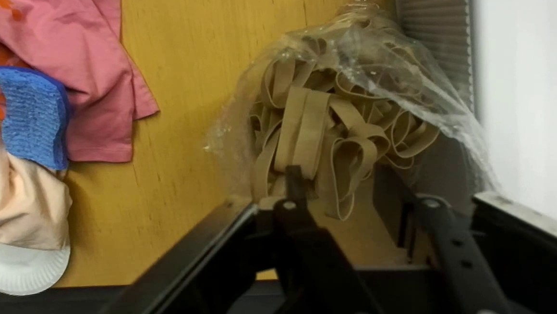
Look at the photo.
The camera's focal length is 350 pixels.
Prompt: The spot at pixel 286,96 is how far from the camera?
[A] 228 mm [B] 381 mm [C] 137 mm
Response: [A] 228 mm

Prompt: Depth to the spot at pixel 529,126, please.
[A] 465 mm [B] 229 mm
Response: [B] 229 mm

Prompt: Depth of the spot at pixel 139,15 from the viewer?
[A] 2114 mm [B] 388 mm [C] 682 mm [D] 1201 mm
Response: [B] 388 mm

